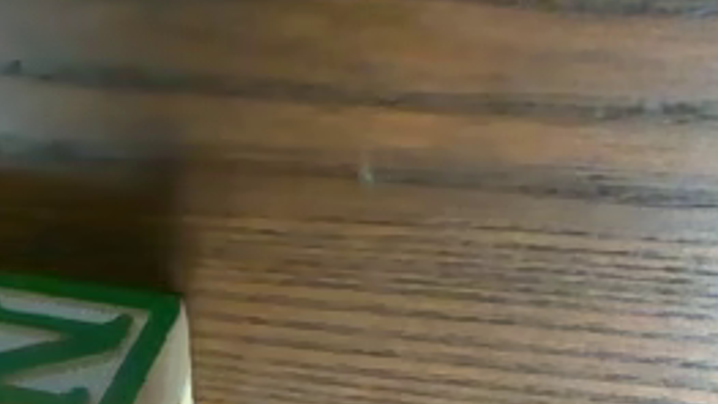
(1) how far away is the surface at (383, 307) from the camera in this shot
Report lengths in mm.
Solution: 105 millimeters.
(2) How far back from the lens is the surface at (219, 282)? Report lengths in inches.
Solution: 4.2 inches.
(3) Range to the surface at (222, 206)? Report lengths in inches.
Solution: 4.0 inches.
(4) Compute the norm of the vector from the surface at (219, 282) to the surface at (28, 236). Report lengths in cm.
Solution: 2.5 centimeters.
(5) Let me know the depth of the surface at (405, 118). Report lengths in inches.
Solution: 3.7 inches.
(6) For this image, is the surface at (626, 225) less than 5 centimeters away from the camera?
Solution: No.
